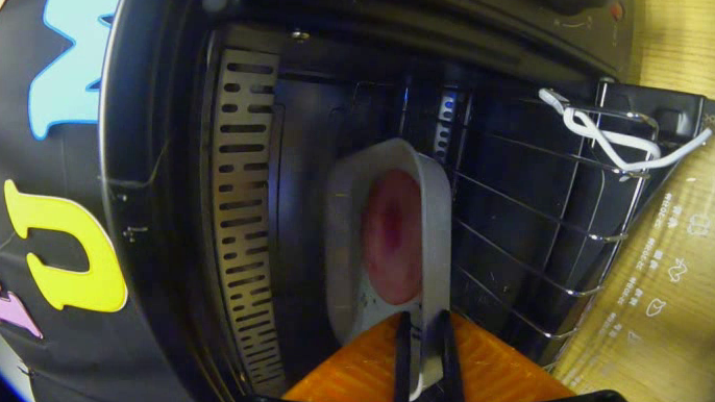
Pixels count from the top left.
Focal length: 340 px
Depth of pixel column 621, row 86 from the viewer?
about 8.8 centimeters
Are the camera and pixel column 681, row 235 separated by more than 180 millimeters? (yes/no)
no
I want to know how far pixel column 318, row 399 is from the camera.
about 8.1 centimeters
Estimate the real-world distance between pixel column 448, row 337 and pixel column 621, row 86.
about 12.9 centimeters
